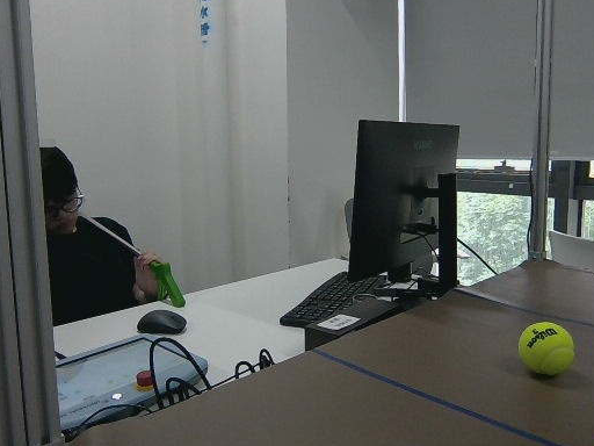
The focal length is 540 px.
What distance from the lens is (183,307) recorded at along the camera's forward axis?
1370mm

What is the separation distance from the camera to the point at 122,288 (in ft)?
5.46

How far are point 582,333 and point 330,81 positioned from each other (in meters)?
1.95

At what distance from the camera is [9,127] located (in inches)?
18.80

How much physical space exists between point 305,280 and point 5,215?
3.796 ft

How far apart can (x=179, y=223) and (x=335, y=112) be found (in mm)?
997

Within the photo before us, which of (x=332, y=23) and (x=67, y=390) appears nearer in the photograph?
(x=67, y=390)

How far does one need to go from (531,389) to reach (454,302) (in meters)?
0.36

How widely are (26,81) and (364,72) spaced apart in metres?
2.44

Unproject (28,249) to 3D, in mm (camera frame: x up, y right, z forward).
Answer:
(-24, -246, 502)

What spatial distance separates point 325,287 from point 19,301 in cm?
100.9

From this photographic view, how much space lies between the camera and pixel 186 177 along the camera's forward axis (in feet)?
9.21

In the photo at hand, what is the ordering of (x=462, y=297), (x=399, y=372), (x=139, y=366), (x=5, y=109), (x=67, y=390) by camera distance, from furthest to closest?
1. (x=462, y=297)
2. (x=139, y=366)
3. (x=67, y=390)
4. (x=399, y=372)
5. (x=5, y=109)

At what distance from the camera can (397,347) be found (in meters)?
0.81

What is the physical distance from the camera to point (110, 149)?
2.55 m

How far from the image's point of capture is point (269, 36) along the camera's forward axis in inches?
95.21

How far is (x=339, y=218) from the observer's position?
8.908 feet

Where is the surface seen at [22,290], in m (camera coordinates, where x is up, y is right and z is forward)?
(-0.062, -0.249, 0.499)

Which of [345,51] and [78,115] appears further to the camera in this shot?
[345,51]

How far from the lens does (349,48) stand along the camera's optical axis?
8.724 ft

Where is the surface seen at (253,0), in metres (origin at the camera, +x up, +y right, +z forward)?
(1.022, -0.200, 2.456)

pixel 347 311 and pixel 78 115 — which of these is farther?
pixel 78 115

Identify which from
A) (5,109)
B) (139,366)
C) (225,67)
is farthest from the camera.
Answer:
(225,67)
